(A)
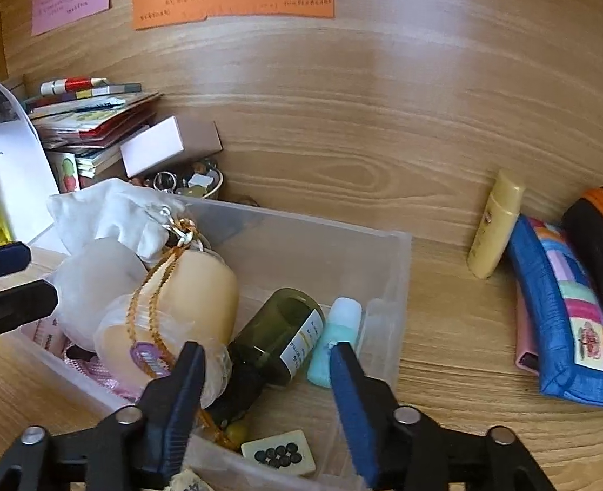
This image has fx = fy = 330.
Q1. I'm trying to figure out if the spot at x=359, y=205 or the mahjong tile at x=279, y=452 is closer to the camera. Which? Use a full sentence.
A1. Of the spot at x=359, y=205 and the mahjong tile at x=279, y=452, the lower depth value goes to the mahjong tile at x=279, y=452.

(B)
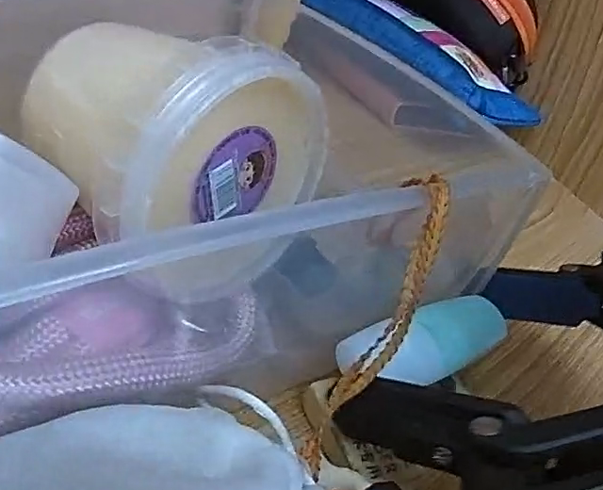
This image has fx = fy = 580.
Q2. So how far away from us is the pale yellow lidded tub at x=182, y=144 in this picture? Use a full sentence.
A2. The range from the camera to the pale yellow lidded tub at x=182, y=144 is 4.6 inches.

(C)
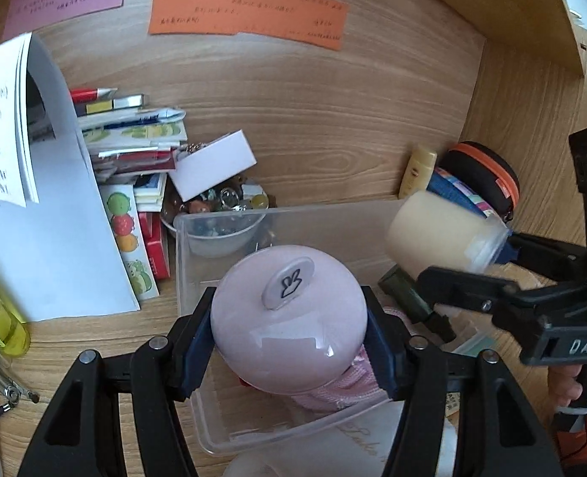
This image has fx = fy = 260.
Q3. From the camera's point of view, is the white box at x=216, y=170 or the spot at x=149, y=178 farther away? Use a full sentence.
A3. Comparing the spot at x=149, y=178 with the white box at x=216, y=170, the object at greater depth is the white box at x=216, y=170.

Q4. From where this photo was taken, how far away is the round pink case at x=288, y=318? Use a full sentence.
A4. The round pink case at x=288, y=318 has a depth from the camera of 3.2 inches.

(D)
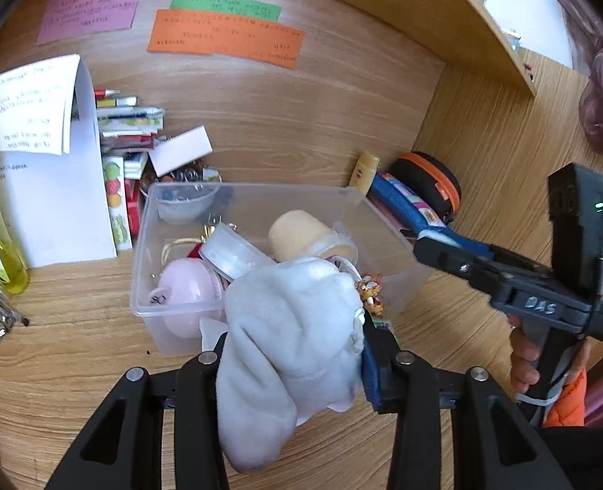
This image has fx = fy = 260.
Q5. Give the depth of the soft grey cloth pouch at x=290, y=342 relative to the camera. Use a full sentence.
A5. The range from the camera to the soft grey cloth pouch at x=290, y=342 is 3.3 inches.

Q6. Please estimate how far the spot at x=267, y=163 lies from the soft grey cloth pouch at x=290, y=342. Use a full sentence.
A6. The spot at x=267, y=163 and the soft grey cloth pouch at x=290, y=342 sit about 14.0 inches from each other.

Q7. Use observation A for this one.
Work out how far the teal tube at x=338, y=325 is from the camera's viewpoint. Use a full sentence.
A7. The teal tube at x=338, y=325 is at a depth of 8.6 inches.

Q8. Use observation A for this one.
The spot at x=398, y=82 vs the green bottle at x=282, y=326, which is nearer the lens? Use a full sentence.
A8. Of the spot at x=398, y=82 and the green bottle at x=282, y=326, the shallower in depth is the green bottle at x=282, y=326.

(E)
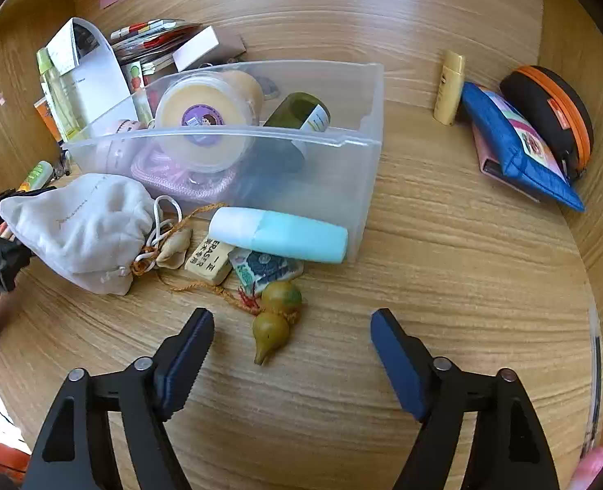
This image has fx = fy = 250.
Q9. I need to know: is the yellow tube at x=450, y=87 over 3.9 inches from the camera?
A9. yes

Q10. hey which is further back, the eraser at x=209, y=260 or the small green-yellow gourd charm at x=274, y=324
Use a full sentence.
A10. Of the pair the eraser at x=209, y=260 and the small green-yellow gourd charm at x=274, y=324, the one farther out is the eraser.

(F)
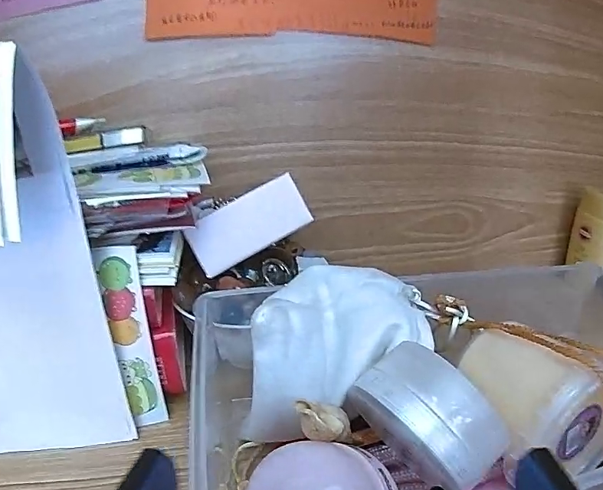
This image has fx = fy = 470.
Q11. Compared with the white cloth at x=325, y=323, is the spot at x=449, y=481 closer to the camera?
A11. yes

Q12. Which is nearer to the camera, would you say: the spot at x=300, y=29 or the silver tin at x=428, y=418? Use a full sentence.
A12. Of the spot at x=300, y=29 and the silver tin at x=428, y=418, nearest the camera position is the silver tin at x=428, y=418.

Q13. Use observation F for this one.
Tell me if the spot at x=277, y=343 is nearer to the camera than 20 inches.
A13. yes

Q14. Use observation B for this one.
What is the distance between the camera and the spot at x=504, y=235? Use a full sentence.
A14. Measured from the camera, the spot at x=504, y=235 is 7.6 inches away.

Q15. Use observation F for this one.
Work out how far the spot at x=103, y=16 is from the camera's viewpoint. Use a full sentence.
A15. The spot at x=103, y=16 appears at a camera distance of 10.8 inches.

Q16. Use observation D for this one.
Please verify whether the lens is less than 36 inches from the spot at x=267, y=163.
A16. yes

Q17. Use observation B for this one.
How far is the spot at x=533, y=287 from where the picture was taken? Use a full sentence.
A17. The camera is separated from the spot at x=533, y=287 by 8.0 inches.

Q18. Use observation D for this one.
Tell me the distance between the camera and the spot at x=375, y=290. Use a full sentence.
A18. The camera sees the spot at x=375, y=290 at a depth of 5.3 inches.

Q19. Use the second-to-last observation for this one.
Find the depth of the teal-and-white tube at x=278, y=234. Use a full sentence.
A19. Measured from the camera, the teal-and-white tube at x=278, y=234 is 4.8 inches away.

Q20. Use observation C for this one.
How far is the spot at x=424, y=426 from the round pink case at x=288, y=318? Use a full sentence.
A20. distance from the spot at x=424, y=426 to the round pink case at x=288, y=318 is roughly 2.1 inches

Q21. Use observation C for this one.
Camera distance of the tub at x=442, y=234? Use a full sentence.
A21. Looking through the camera, the tub at x=442, y=234 is about 5.1 inches away.

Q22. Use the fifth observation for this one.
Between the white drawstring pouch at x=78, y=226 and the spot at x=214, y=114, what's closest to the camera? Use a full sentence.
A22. Of the two, the white drawstring pouch at x=78, y=226 and the spot at x=214, y=114, the one nearest the camera is the white drawstring pouch at x=78, y=226.

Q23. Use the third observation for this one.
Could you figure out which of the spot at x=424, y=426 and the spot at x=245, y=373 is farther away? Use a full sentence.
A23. Looking at the spot at x=424, y=426 and the spot at x=245, y=373, the one further back is the spot at x=245, y=373.

